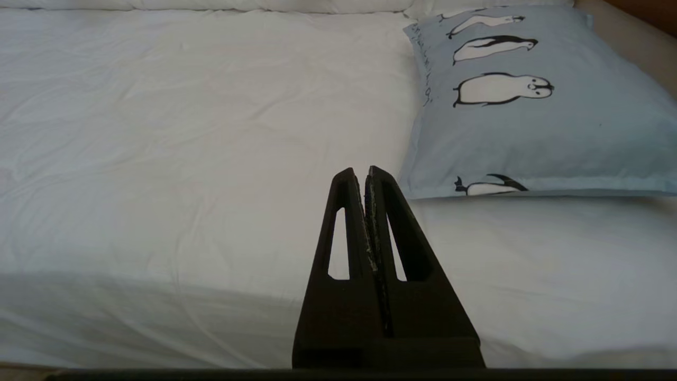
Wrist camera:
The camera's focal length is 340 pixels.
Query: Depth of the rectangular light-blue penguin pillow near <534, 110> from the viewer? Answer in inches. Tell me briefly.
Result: 16.0 inches.
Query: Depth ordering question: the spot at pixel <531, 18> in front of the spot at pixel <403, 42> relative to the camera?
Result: yes
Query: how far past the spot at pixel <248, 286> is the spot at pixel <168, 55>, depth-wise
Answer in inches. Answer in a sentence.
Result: The spot at pixel <168, 55> sits 16.5 inches further back.
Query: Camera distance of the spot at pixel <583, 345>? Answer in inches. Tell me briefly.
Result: Roughly 13.9 inches from the viewpoint.
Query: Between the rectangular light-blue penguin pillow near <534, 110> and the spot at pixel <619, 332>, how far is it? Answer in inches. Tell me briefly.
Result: Just about 10.2 inches.
